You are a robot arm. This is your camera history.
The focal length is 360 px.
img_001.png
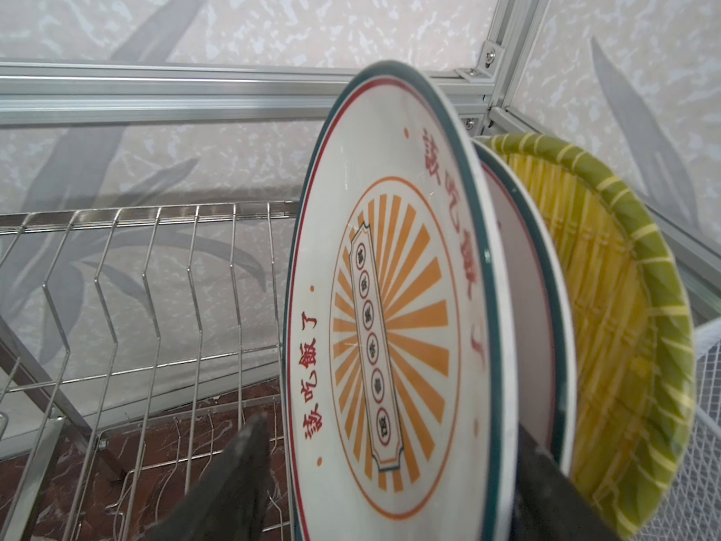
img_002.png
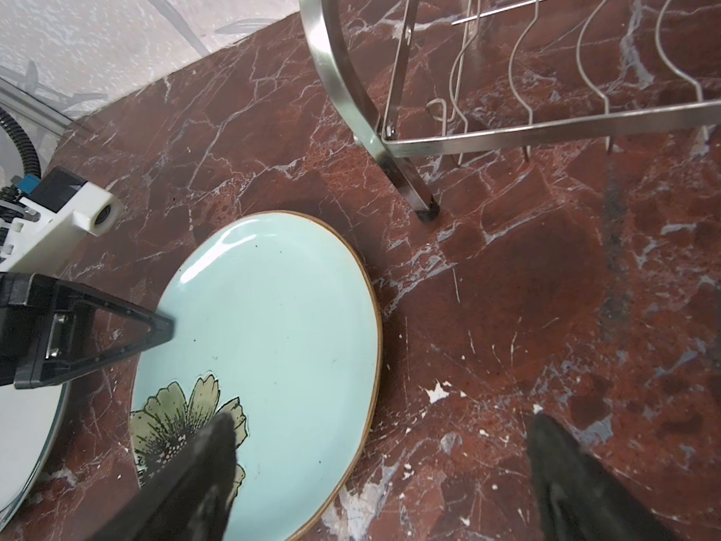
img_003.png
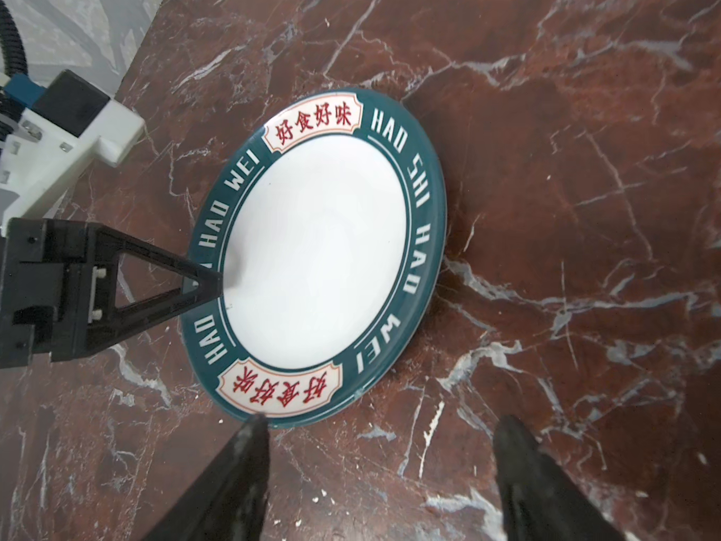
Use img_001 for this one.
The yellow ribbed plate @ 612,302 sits 9.9 centimeters from the gripper's fingertips.
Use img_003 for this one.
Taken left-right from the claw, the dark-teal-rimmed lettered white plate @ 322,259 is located 3.2 centimeters left.
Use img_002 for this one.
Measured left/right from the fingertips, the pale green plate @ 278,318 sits 6.9 centimeters left.
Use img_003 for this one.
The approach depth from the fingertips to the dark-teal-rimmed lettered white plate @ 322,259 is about 13.2 centimeters.
